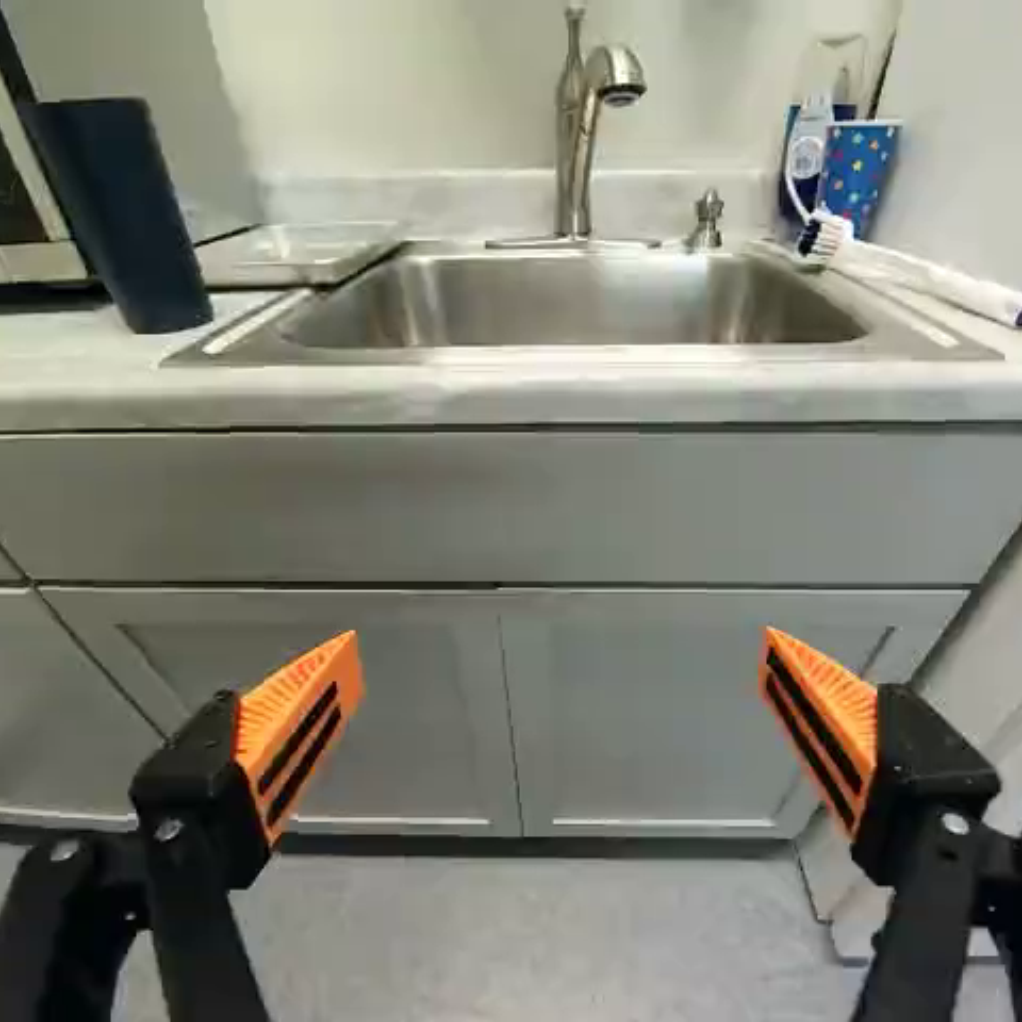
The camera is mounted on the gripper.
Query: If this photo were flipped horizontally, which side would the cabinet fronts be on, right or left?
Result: left
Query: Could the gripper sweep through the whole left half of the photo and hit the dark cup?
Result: yes
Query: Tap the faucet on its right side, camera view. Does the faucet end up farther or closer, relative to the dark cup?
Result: closer
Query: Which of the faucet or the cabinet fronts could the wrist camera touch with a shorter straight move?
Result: the cabinet fronts
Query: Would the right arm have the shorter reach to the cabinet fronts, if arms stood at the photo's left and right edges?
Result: yes
